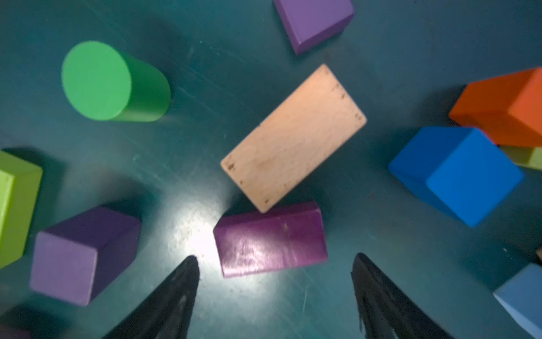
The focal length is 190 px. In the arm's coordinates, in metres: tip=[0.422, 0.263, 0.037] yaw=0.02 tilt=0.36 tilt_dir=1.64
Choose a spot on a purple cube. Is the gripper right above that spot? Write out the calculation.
Purple cube: at (85, 250)
Where the gripper would land: (272, 260)
Gap right in the picture ~ -0.086 m
Gap up in the picture ~ 0.013 m
Picture right, in the arm's axes = (cos(yaw), sin(yaw)) = (cos(0.02), sin(0.02)) = (1.000, 0.020)
Picture up, in the arm's axes = (-sin(yaw), cos(yaw)) = (-0.020, 1.000)
Move = gap right * picture right + gap up * picture up = -0.086 * (1.000, 0.020) + 0.013 * (-0.020, 1.000) = (-0.086, 0.011) m
New position = tip + move = (0.422, 0.263) + (-0.086, 0.011) = (0.336, 0.274) m
Distance to move = sqrt((-0.086)**2 + 0.011**2) = 0.087 m
Lined up (within 0.02 m)? 0.087 >= 0.02, so no
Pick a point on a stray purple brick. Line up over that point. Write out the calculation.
Stray purple brick: at (313, 19)
Where the gripper would land: (272, 260)
Gap right in the picture ~ 0.018 m
Gap up in the picture ~ 0.112 m
Picture right, in the arm's axes = (cos(yaw), sin(yaw)) = (cos(0.02), sin(0.02)) = (1.000, 0.020)
Picture up, in the arm's axes = (-sin(yaw), cos(yaw)) = (-0.020, 1.000)
Move = gap right * picture right + gap up * picture up = 0.018 * (1.000, 0.020) + 0.112 * (-0.020, 1.000) = (0.016, 0.112) m
New position = tip + move = (0.422, 0.263) + (0.016, 0.112) = (0.438, 0.375) m
Distance to move = sqrt(0.016**2 + 0.112**2) = 0.113 m
Lined up to begin with (within 0.02 m)? 0.113 >= 0.02, so no
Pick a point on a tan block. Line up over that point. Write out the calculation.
Tan block: at (317, 119)
Where the gripper would land: (272, 260)
Gap right in the picture ~ 0.017 m
Gap up in the picture ~ 0.069 m
Picture right, in the arm's axes = (cos(yaw), sin(yaw)) = (cos(0.02), sin(0.02)) = (1.000, 0.020)
Picture up, in the arm's axes = (-sin(yaw), cos(yaw)) = (-0.020, 1.000)
Move = gap right * picture right + gap up * picture up = 0.017 * (1.000, 0.020) + 0.069 * (-0.020, 1.000) = (0.016, 0.069) m
New position = tip + move = (0.422, 0.263) + (0.016, 0.069) = (0.438, 0.332) m
Distance to move = sqrt(0.016**2 + 0.069**2) = 0.071 m
Lined up to begin with (within 0.02 m)? 0.071 >= 0.02, so no
